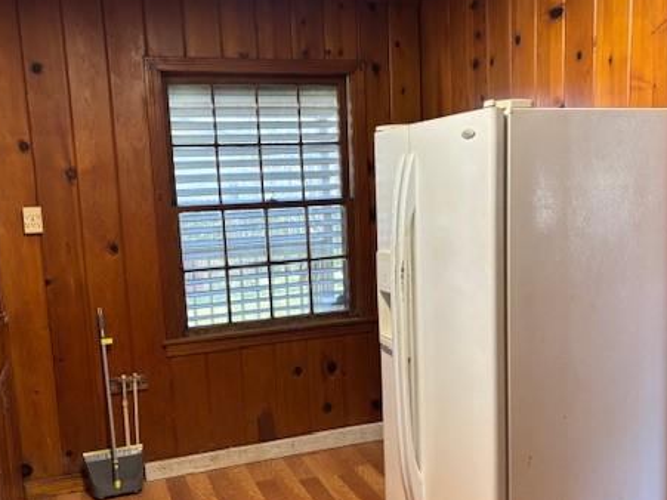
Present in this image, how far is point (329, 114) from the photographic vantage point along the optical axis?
148 inches

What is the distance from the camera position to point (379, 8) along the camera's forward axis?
3.73 meters

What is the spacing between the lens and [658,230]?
211cm

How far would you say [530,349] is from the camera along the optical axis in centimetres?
201

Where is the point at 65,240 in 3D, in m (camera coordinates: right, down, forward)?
(-1.22, -0.04, 3.32)

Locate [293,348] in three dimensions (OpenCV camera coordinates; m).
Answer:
(-0.21, 0.51, 3.73)

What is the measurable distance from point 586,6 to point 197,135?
1.86 metres

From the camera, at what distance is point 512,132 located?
1.94 meters

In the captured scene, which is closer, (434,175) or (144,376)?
(434,175)

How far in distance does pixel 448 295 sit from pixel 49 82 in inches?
83.4

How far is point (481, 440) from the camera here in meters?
2.08

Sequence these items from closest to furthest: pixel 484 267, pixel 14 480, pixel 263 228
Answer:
pixel 484 267
pixel 14 480
pixel 263 228

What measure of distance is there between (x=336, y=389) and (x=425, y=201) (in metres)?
1.82

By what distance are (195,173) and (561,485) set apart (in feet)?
7.43

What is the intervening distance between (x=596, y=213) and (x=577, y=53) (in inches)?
34.3

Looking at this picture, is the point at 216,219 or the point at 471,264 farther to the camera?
the point at 216,219

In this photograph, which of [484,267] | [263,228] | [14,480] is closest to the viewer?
[484,267]

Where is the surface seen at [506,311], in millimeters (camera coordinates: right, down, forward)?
(486, 172, 1994)

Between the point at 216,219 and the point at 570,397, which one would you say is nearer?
the point at 570,397

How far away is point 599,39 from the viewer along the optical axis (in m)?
2.53

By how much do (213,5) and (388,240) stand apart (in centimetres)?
162

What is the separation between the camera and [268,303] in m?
3.72

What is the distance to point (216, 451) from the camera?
3.64m
